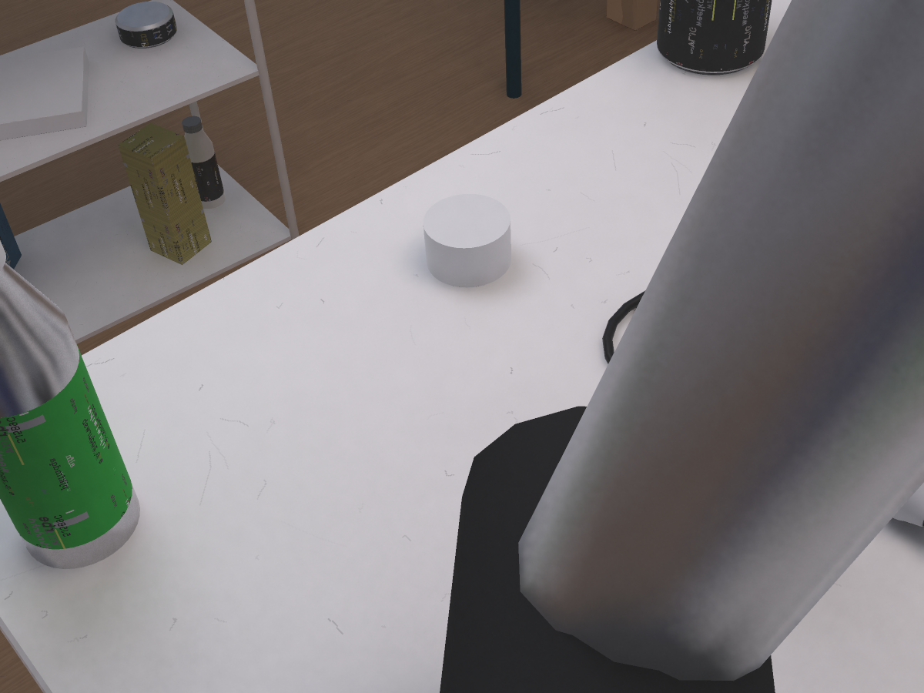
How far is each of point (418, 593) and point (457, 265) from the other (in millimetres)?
200

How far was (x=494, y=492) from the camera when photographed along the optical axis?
13.72 inches

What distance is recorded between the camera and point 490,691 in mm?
296

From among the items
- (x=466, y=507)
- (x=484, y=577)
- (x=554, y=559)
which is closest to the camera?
(x=554, y=559)

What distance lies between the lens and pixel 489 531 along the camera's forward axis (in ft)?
1.11

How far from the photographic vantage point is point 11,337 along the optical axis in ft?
1.41

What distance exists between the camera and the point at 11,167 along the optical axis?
148.6cm

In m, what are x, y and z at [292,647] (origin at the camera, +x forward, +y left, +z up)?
(0.479, 0.071, -0.126)

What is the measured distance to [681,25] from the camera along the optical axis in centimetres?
76.2

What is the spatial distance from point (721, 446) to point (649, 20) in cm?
216.5

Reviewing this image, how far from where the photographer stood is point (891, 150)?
0.604 feet

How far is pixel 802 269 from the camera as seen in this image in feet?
0.67

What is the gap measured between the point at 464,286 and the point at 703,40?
10.36 inches

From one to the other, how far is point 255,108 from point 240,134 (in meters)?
0.08

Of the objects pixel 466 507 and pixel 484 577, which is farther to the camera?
pixel 466 507

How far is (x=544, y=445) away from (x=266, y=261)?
352 millimetres

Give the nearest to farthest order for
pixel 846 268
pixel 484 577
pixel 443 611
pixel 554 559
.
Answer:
pixel 846 268 → pixel 554 559 → pixel 484 577 → pixel 443 611

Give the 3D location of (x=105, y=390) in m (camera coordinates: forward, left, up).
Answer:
(0.593, 0.185, -0.023)

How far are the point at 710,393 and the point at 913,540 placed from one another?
12.54 inches

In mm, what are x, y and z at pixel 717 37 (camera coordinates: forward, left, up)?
(756, -168, 204)

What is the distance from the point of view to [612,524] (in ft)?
0.88

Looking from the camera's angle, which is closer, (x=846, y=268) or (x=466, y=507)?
(x=846, y=268)

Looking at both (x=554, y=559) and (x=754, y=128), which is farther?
(x=554, y=559)
